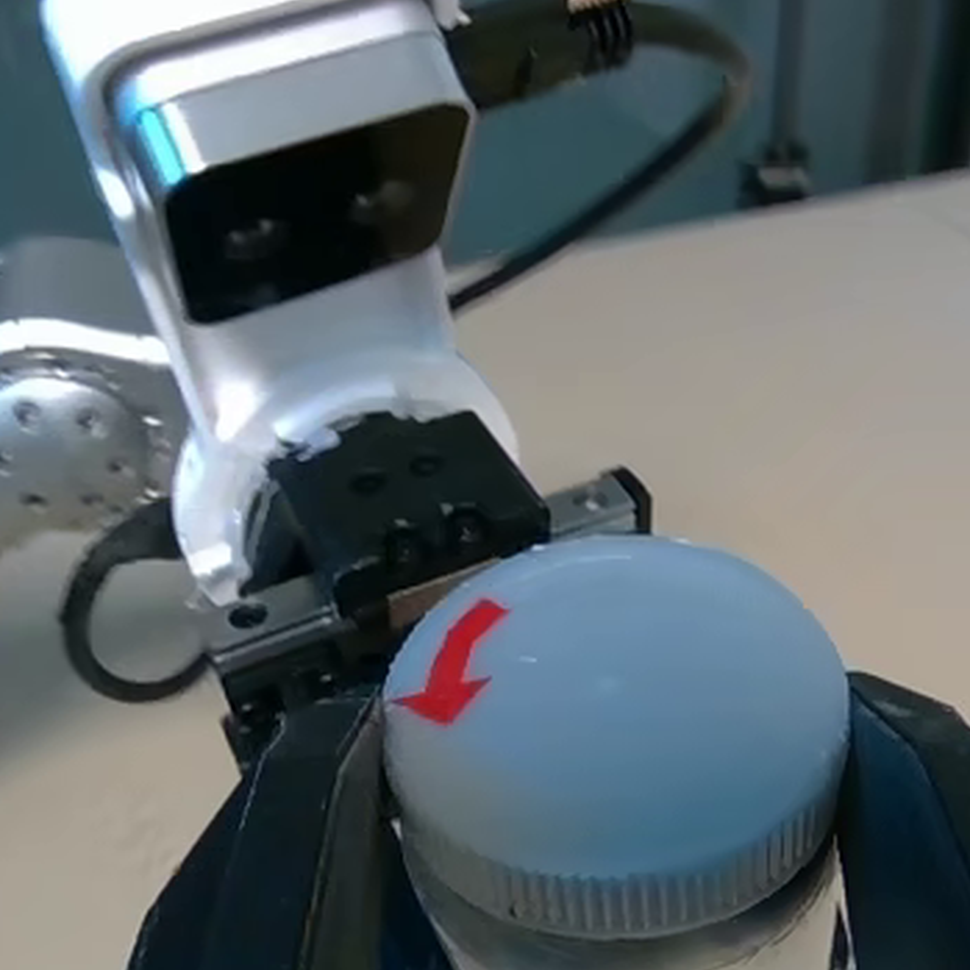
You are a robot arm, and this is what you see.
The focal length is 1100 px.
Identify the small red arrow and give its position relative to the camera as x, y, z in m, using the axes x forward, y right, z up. [0.119, -0.008, -0.005]
